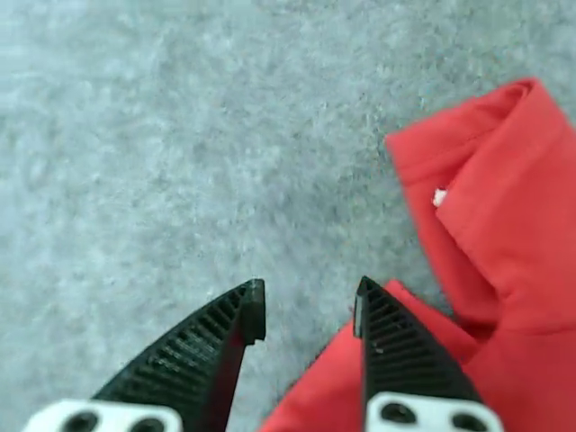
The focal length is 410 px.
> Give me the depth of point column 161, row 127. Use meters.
0.137
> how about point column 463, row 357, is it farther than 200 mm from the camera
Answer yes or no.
No
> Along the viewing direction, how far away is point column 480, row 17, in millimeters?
132
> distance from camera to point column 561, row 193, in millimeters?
120
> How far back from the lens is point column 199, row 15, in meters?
0.133
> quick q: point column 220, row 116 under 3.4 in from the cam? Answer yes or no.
No
